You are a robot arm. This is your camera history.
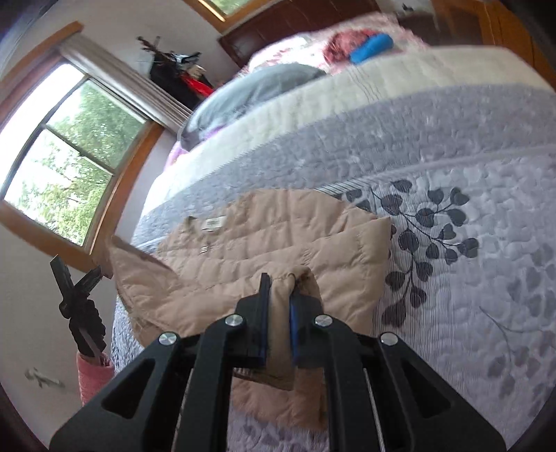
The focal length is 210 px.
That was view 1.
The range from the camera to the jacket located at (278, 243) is 25.8 cm.
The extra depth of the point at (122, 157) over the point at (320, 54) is 28.7 cm.
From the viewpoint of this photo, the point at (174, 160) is 99.5 cm away.
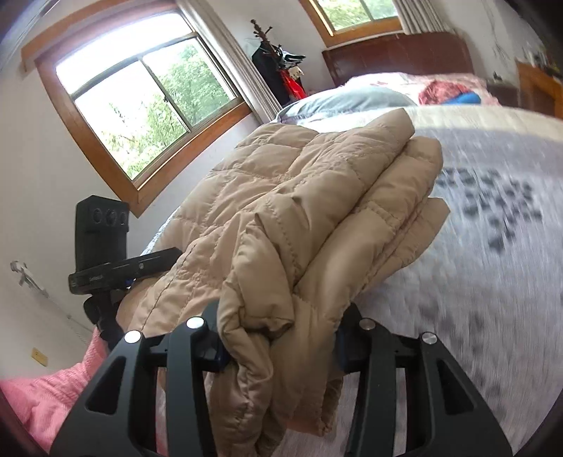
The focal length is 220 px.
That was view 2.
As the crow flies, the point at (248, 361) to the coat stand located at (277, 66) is 250.3 cm.
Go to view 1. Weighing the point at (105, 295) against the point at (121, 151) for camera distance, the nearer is the point at (105, 295).
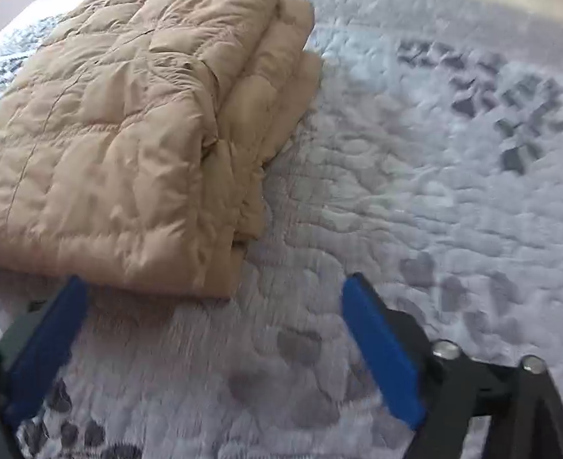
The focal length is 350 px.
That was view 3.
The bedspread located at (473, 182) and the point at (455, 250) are 6.5 cm apart.
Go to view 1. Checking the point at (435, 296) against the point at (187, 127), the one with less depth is the point at (435, 296).
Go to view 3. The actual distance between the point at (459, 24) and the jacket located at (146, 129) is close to 38.8 cm.
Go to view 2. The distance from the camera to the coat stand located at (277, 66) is 181.2 cm.
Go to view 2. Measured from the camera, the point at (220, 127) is 168.5 cm away.
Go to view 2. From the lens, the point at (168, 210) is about 142.2 cm away.
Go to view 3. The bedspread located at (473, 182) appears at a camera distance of 23.0 cm.
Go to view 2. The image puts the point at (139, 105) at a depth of 119.2 cm.
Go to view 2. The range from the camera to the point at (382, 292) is 22.5 cm.
